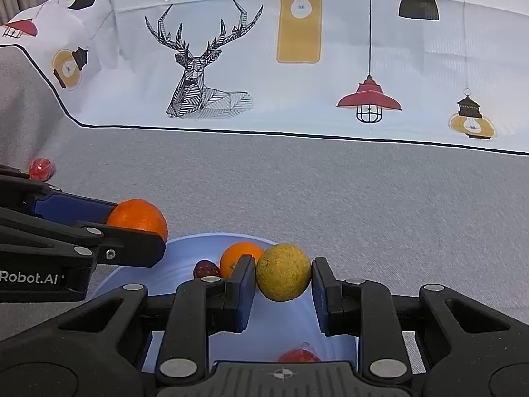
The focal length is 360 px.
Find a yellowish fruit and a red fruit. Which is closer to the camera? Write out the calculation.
Yellowish fruit: at (283, 269), depth ≈ 13.8 cm
Red fruit: at (43, 168), depth ≈ 37.5 cm
Depths: 13.8 < 37.5
Answer: yellowish fruit
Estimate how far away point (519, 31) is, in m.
0.402
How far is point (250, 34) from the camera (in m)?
0.489
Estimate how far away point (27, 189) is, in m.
0.155
